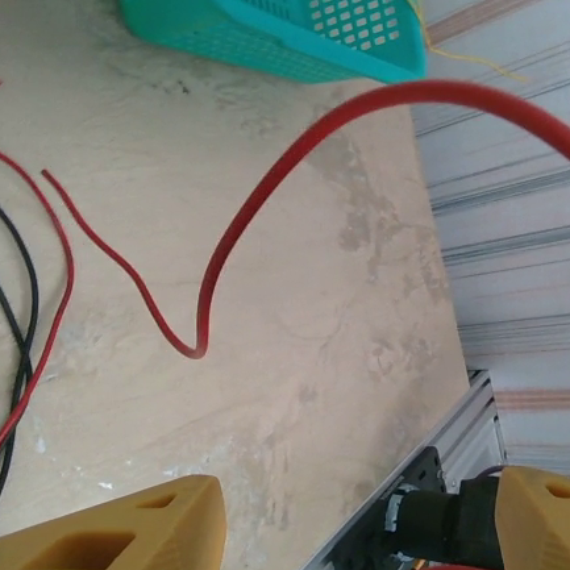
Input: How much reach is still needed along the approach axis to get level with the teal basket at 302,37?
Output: 28.1 centimetres
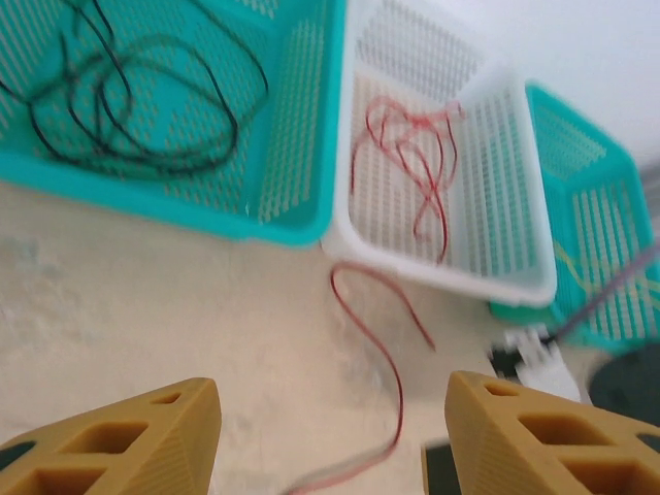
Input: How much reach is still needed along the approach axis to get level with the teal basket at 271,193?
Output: 28.3 centimetres
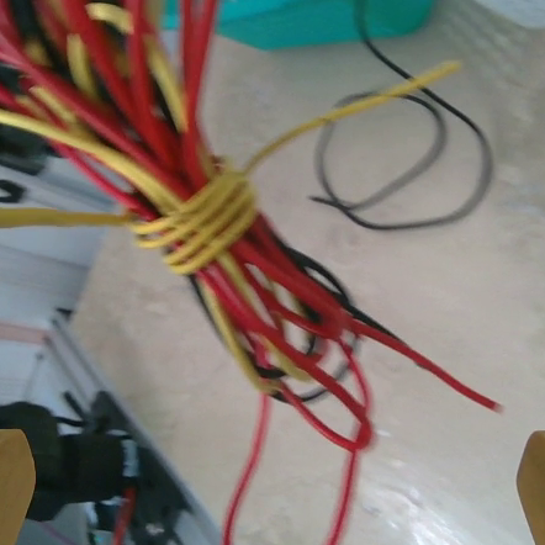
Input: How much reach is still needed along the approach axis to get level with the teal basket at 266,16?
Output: 32.9 centimetres
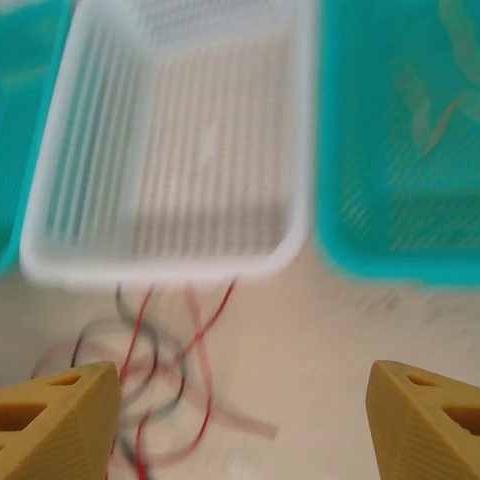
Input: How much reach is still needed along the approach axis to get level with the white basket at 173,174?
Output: 35.9 centimetres
